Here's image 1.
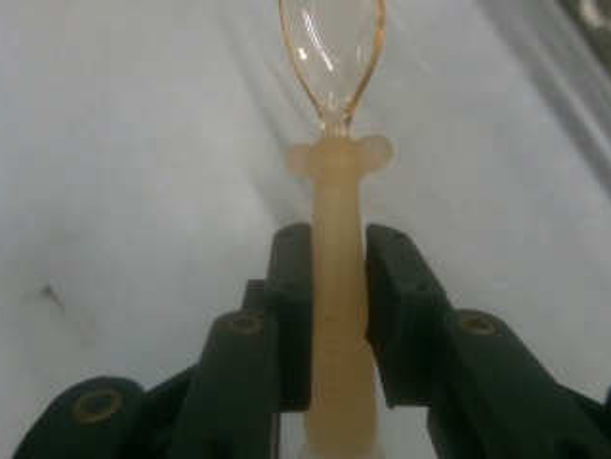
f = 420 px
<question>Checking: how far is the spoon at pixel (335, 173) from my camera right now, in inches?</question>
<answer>3.3 inches.</answer>
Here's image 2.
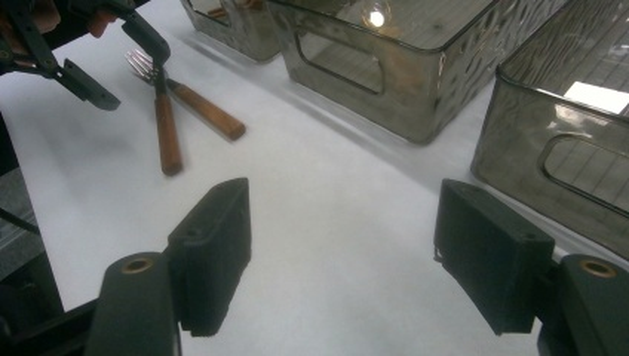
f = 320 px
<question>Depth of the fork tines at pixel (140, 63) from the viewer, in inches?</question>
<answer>14.4 inches.</answer>
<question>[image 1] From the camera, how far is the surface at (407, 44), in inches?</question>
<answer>5.7 inches.</answer>
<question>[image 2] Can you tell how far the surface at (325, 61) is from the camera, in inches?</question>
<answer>11.9 inches.</answer>
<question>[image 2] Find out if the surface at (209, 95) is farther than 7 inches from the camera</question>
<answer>Yep.</answer>
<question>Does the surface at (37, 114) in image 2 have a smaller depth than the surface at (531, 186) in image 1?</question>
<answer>Nope.</answer>
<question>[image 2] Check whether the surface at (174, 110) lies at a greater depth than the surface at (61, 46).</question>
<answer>Nope.</answer>
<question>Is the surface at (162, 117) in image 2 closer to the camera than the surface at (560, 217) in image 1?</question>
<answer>Nope.</answer>
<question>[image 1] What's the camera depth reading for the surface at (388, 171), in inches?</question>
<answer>5.4 inches.</answer>
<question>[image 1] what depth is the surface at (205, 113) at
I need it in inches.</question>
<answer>5.3 inches.</answer>
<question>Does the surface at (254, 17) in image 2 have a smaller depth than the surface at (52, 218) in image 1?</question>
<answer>Nope.</answer>
